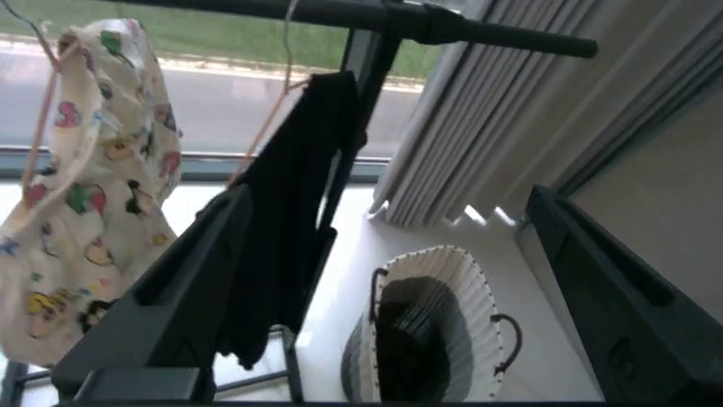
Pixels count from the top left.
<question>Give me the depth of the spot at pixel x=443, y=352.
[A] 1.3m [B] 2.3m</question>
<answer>[A] 1.3m</answer>
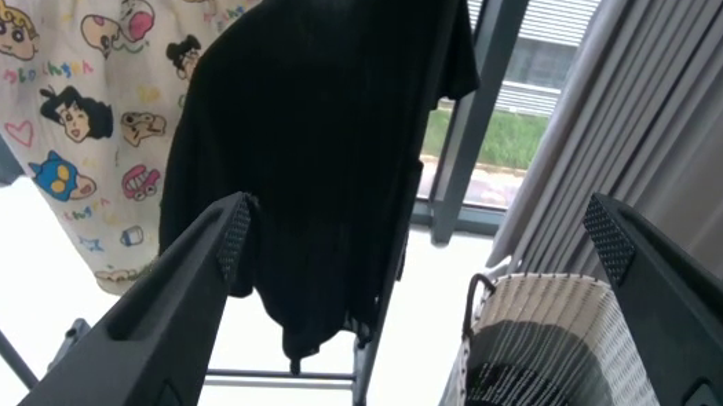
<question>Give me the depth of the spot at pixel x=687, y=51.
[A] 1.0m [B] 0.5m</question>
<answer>[A] 1.0m</answer>
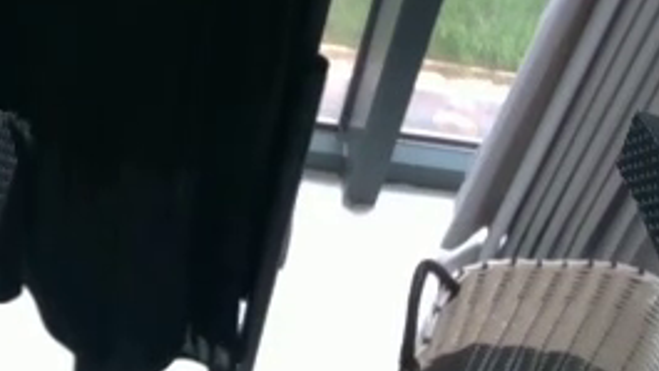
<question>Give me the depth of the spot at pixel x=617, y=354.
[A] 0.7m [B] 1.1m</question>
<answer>[B] 1.1m</answer>
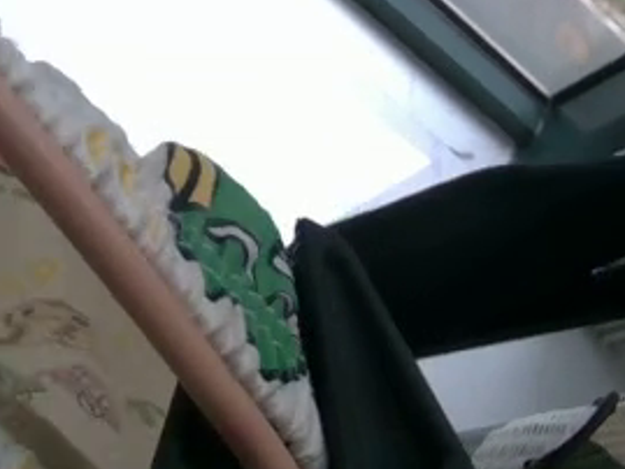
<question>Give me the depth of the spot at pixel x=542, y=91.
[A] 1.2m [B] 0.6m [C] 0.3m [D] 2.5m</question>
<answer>[A] 1.2m</answer>
